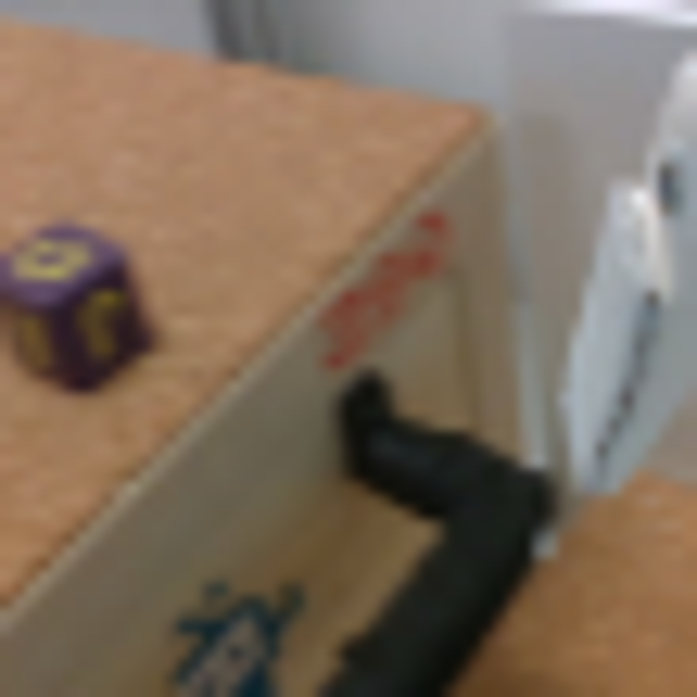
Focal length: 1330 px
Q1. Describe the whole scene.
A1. A blurry close-up shows a box with a brown top and a paler side, which has a bent black handle, red markings and a blue design. A purple cube with yellow markings, like a die, sits on top of the box at the left. At the right are white or pale grey objects above a brown surface, with a grey background behind.

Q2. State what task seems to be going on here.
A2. It isn't clear from this one photo, but it may involve the purple die on top of the box or the black handle on the box's side.

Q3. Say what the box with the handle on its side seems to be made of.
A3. Wood, or a wood-like board.

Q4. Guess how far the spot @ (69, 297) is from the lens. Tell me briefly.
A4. 0.392m or so.

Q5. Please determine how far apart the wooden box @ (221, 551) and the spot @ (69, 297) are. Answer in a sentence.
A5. I'd say 0.098m.

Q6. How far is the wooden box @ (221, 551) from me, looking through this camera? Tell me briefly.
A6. Roughly 0.430m.

